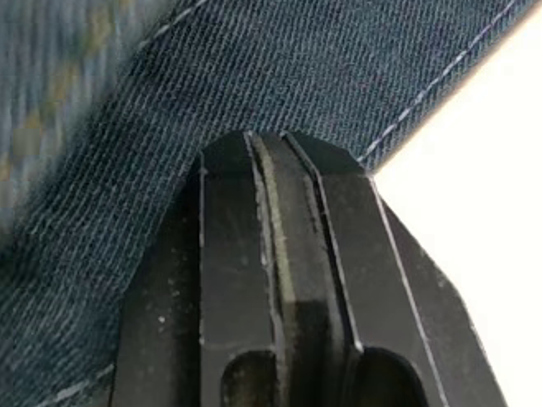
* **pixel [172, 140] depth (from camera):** 3.8 inches
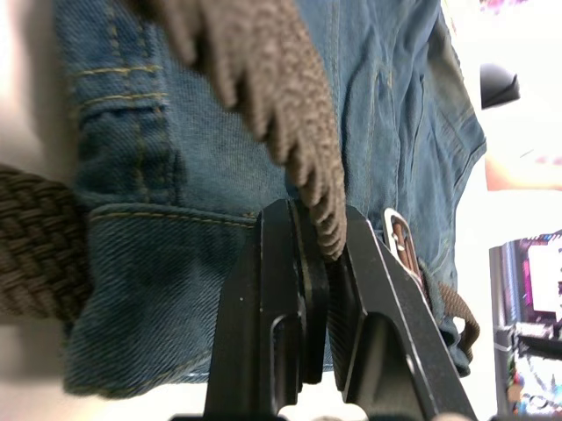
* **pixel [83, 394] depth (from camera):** 3.0 inches
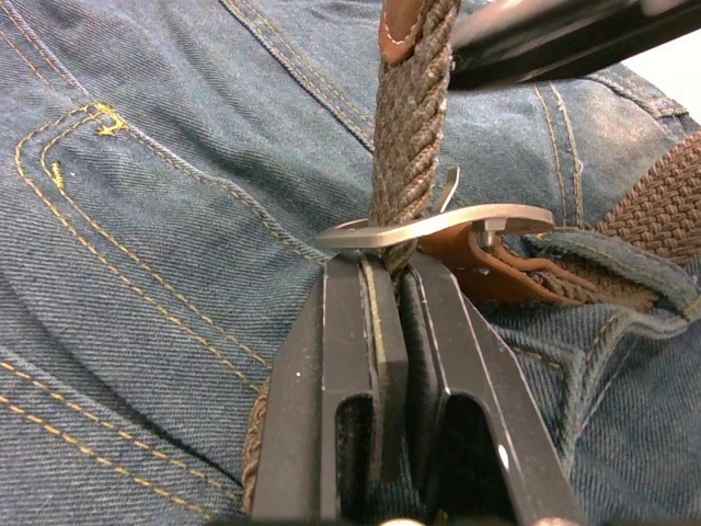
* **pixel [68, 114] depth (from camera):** 5.4 inches
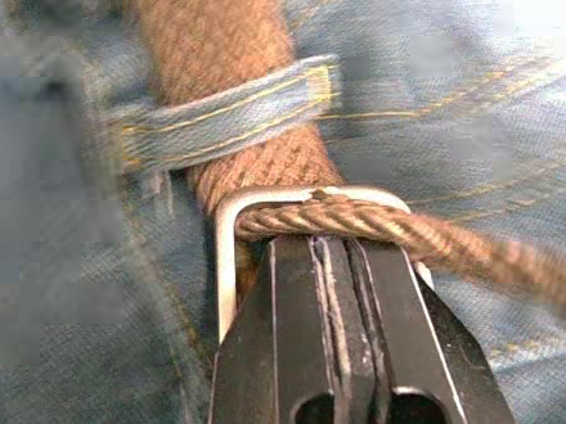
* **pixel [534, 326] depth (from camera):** 3.7 inches
